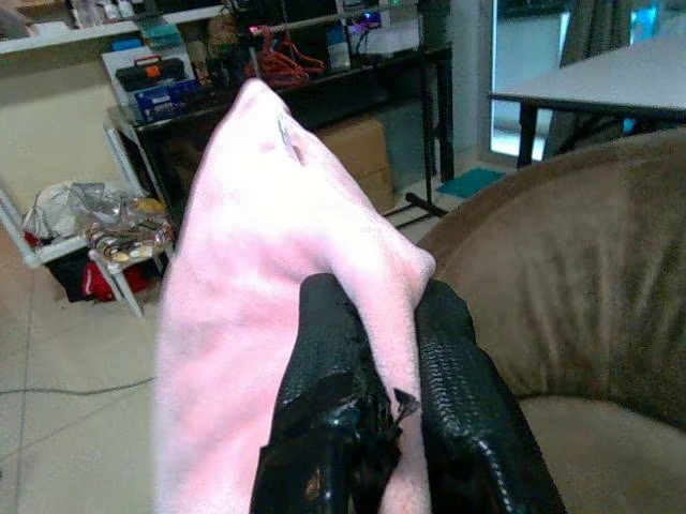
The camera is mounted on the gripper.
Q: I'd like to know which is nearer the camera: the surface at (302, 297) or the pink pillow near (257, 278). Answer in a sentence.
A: Checking the surface at (302, 297) against the pink pillow near (257, 278), the one with less depth is the surface at (302, 297).
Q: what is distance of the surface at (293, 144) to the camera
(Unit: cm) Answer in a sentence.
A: In camera coordinates, the surface at (293, 144) has a depth of 14.7 cm.
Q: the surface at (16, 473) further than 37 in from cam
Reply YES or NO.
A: YES.
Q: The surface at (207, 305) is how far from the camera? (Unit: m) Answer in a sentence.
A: Along the camera's viewing axis, the surface at (207, 305) is 0.141 m out.
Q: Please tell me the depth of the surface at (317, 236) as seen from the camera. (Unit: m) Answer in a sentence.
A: The distance between the lens and the surface at (317, 236) is 0.094 m.
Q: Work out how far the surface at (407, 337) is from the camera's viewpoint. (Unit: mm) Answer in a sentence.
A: In this image, the depth of the surface at (407, 337) is roughly 64 mm.
